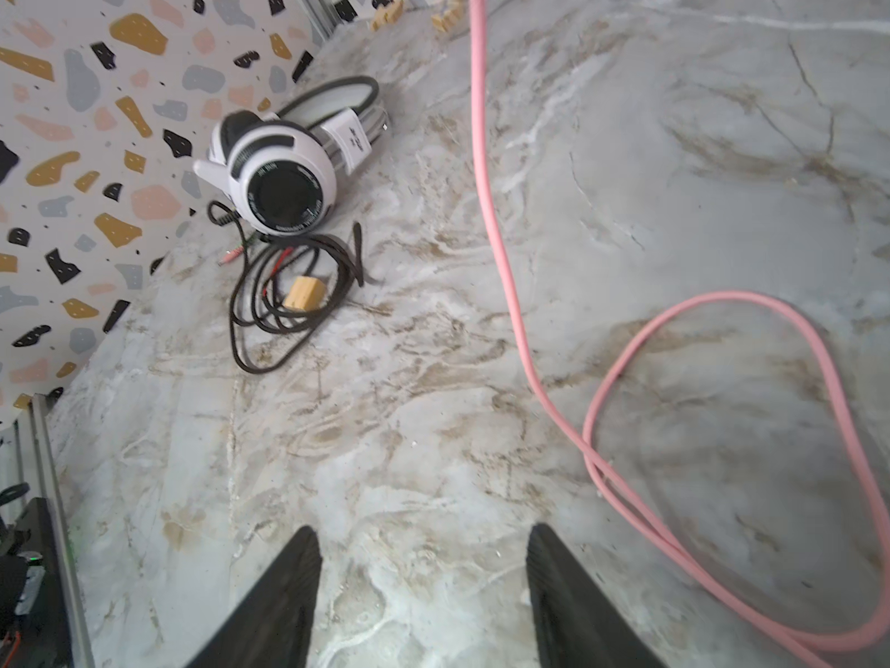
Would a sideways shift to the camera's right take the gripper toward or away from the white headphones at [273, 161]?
Away from.
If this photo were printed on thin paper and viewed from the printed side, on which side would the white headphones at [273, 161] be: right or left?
Left.
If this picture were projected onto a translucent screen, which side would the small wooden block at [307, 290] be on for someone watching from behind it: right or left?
Right.
